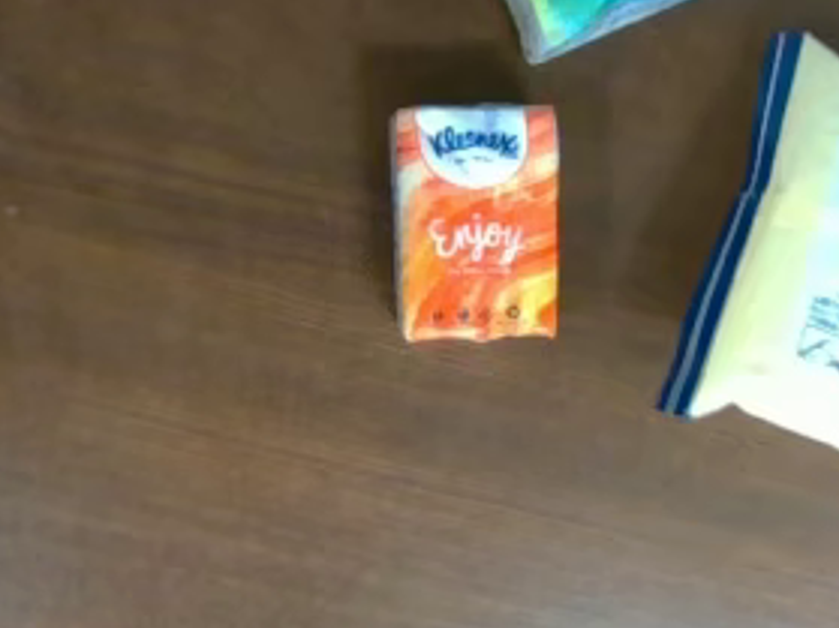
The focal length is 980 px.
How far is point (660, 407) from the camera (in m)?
0.34
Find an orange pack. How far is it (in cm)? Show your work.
Pixel: (476, 157)
Edges: (476, 109), (476, 341)
Apparent size = 341 - 109 = 232 px
Actual size ≈ 7.3 cm
Depth = focal length × actual size / apparent size = 980 × 7.3 / 232 = 30.8 cm
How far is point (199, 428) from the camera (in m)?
0.34
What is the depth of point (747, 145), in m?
0.35
